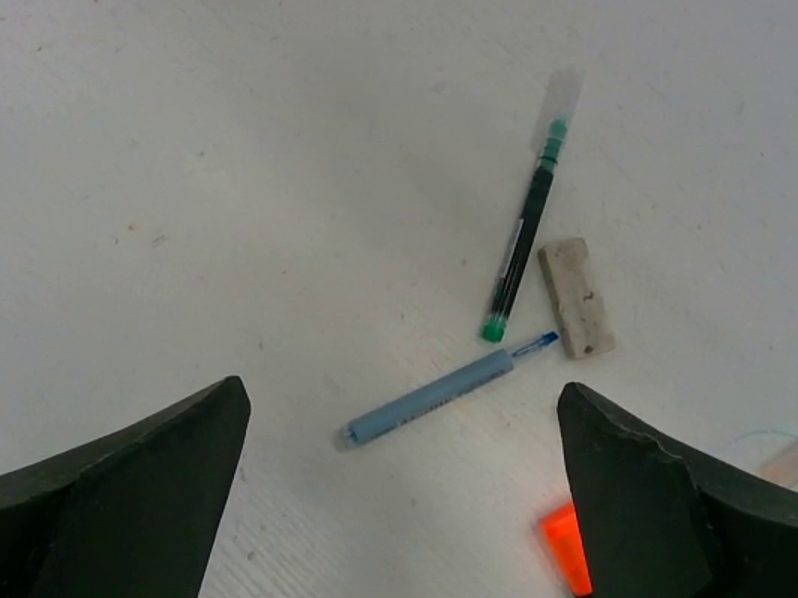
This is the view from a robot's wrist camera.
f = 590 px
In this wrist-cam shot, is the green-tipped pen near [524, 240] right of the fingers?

yes

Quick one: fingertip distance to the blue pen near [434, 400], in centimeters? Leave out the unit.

10.8

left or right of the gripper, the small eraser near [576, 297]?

right

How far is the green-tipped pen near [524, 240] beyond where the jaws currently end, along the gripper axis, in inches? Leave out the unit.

4.9

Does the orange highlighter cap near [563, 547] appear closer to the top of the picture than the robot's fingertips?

no

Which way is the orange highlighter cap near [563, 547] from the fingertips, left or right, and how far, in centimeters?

right: 6.3

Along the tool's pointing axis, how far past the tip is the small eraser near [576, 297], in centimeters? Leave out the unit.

9.8

